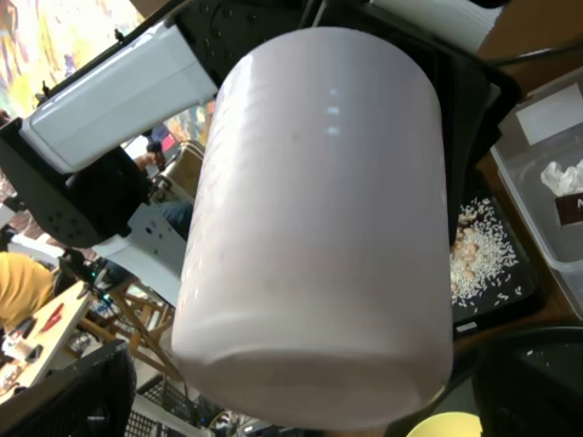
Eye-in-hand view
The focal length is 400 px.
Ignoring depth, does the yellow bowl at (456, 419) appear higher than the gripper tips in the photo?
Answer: No.
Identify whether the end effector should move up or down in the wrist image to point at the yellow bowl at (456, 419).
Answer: Down.
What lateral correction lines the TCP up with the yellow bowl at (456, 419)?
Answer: Right: 5.9 inches.
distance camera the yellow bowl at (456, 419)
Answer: Roughly 14.8 inches.
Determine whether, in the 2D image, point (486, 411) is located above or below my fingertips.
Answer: Below.
